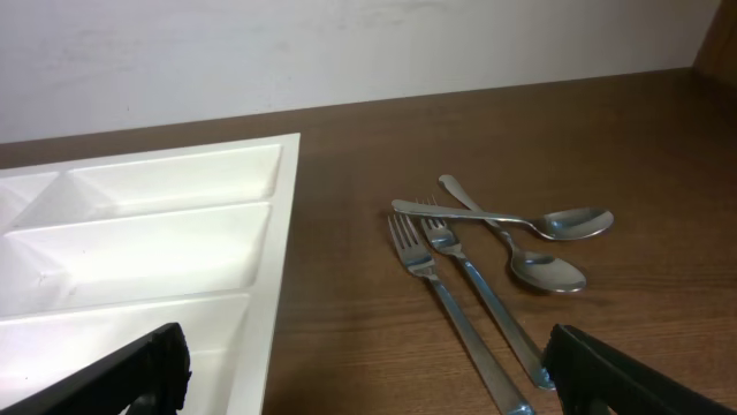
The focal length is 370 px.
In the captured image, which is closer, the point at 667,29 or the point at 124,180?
the point at 124,180

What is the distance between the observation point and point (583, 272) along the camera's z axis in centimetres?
29.8

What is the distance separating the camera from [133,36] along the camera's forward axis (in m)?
0.519

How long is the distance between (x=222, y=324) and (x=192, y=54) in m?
0.439

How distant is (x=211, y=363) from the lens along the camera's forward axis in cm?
26.1

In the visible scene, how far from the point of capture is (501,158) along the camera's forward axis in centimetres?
43.5

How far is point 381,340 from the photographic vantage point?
26.6cm

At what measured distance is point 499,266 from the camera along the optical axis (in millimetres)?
310

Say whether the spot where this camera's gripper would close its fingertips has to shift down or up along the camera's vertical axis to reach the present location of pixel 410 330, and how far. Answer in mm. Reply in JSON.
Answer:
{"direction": "down", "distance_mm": 55}

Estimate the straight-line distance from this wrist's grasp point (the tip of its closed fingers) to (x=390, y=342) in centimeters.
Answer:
18.1

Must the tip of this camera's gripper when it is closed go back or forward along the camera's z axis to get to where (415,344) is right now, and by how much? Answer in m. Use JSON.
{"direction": "forward", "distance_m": 0.167}

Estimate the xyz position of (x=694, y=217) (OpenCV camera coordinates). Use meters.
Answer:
(0.299, 0.010, 0.335)

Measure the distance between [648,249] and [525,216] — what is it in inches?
3.93

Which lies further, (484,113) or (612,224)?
(484,113)

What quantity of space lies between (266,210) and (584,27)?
0.536 m

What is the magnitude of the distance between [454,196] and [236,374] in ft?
0.875

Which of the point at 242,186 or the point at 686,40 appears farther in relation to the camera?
the point at 686,40

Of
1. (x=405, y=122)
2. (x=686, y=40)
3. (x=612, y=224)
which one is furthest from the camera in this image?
(x=686, y=40)

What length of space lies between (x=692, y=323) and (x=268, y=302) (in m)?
0.289

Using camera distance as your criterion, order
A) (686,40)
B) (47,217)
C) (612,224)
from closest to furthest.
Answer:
(612,224), (47,217), (686,40)

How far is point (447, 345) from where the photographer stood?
0.849 ft

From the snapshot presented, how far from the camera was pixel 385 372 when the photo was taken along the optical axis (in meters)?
0.248

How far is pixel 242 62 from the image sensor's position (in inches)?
21.63

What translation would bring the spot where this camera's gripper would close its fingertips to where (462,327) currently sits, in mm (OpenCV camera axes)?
(70, 52, 172)

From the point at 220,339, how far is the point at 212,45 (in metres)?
0.438

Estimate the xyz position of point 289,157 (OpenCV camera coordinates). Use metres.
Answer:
(-0.077, -0.050, 0.381)

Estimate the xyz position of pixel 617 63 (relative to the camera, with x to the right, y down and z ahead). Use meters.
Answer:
(0.397, -0.223, 0.581)
